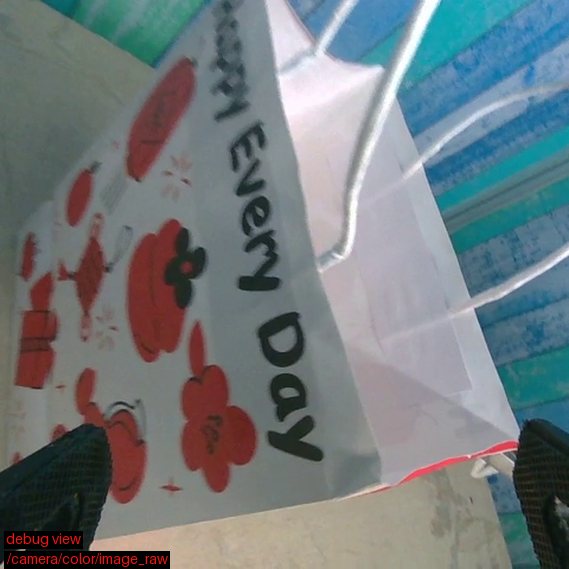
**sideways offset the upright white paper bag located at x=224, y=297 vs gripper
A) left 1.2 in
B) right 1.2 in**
A) left 1.2 in

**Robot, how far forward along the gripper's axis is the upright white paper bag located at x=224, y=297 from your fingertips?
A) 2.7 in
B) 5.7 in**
A) 2.7 in

